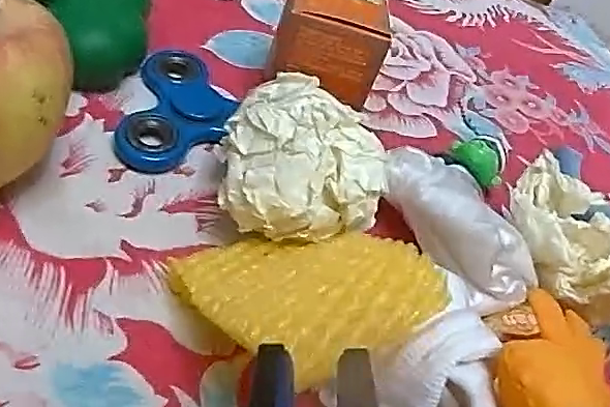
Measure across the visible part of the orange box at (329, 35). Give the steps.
Actual size ≈ 4.6 cm
Edges: (281, 17), (385, 57)
Size in pixels = √((385 − 281)² + (57 − 17)²) = 111 px
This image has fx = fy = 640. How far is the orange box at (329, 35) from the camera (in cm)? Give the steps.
Depth = focal length × actual size ÷ size in pixels = 640 × 4.6 ÷ 111 = 26.5 cm
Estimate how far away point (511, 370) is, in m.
0.16
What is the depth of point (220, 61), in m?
0.29
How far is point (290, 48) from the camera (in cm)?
25.9
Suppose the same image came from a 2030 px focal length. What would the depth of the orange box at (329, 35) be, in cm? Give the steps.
Depth = focal length × actual size ÷ size in pixels = 2030 × 4.6 ÷ 111 = 84.1 cm
